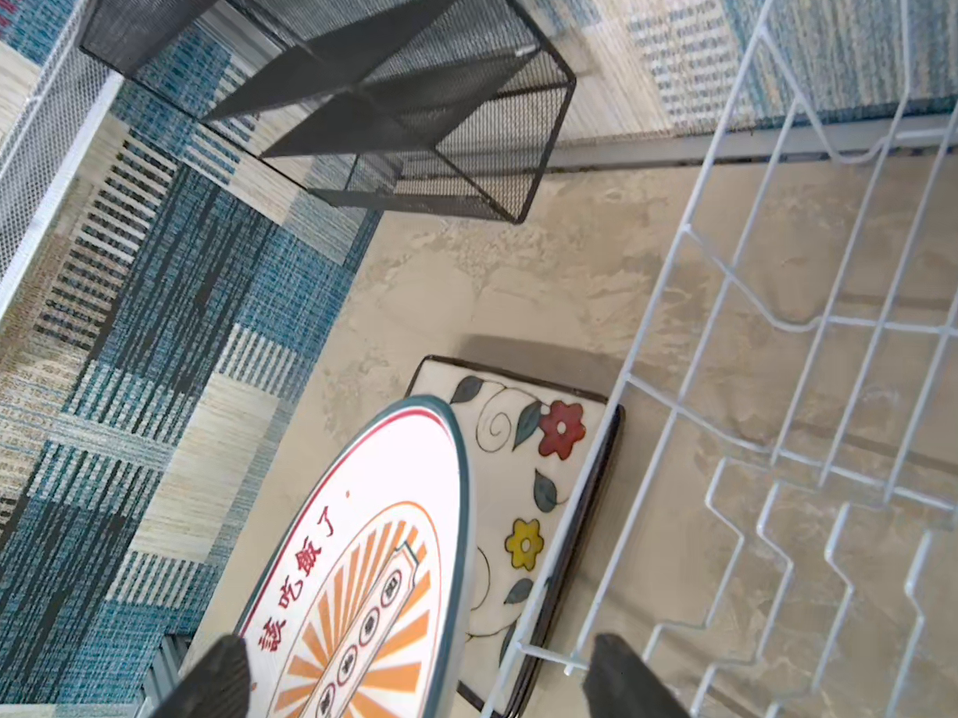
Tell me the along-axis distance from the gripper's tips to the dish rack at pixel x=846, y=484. 17.6 centimeters
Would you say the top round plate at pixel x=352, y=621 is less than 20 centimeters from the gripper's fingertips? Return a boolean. True
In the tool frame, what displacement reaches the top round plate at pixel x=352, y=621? Left: 2.5 centimeters; down: 7.1 centimeters; forward: 6.9 centimeters
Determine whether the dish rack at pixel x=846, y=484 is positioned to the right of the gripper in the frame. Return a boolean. True
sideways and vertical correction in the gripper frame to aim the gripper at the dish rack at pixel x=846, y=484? Right: 23.7 centimeters; down: 9.6 centimeters
